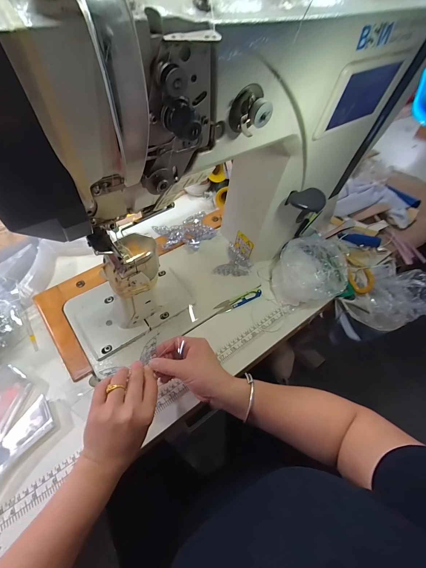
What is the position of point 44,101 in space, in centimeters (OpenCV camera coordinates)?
(-10.0, -10.8, 15.4)

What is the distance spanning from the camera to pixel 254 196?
469 mm

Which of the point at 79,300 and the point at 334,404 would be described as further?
the point at 79,300

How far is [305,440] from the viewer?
0.355 m

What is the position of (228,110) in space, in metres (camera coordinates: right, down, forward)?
(0.014, -0.154, 0.233)

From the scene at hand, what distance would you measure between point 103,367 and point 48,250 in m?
0.303

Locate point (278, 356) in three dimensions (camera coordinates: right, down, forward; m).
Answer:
(0.168, 0.184, 0.672)

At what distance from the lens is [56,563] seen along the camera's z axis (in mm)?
249

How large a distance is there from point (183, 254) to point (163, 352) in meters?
0.251

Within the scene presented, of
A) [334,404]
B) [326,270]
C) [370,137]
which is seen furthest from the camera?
[326,270]

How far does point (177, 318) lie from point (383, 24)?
18.24 inches

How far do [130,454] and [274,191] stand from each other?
41.6 centimetres

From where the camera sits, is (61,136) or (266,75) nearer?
(61,136)

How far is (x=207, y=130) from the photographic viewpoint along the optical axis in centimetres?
23.6

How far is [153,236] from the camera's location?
644 mm

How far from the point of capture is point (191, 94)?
0.203 meters

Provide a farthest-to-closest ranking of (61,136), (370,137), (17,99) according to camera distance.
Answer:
(370,137) → (61,136) → (17,99)

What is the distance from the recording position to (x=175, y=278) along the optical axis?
1.775ft

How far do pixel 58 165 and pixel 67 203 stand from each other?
33mm

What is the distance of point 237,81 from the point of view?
219 millimetres

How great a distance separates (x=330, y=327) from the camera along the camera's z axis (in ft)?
2.061

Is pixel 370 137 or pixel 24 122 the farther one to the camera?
pixel 370 137

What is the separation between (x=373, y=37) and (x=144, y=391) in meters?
0.463
